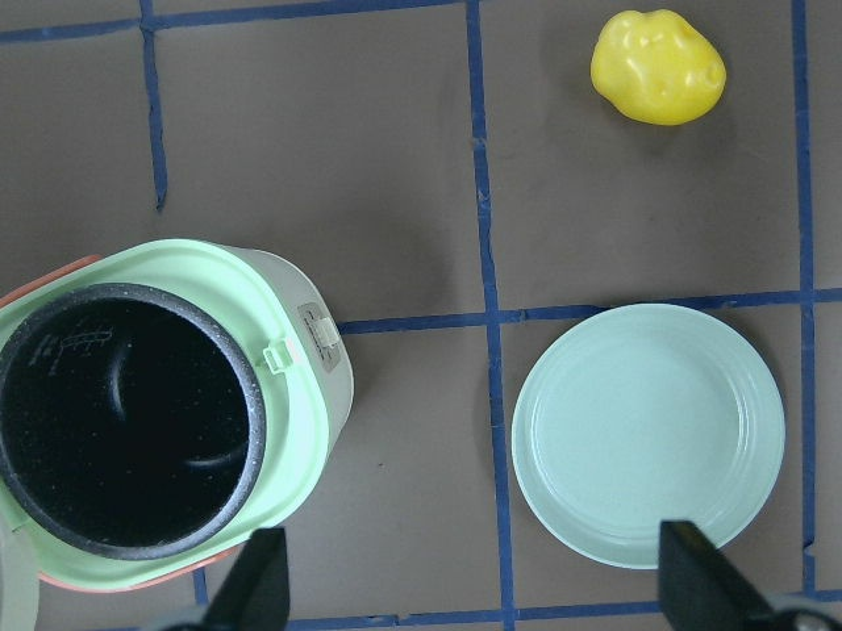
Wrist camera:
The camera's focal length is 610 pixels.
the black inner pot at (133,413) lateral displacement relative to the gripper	20.7 centimetres left.
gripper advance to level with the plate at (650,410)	30.0 centimetres.
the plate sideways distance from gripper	15.9 centimetres right.
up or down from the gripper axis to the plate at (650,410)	Down.
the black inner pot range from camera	40.5 centimetres.
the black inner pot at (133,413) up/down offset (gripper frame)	3.0 centimetres down.
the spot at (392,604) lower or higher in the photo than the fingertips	Lower.
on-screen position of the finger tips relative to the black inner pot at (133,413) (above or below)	Below.
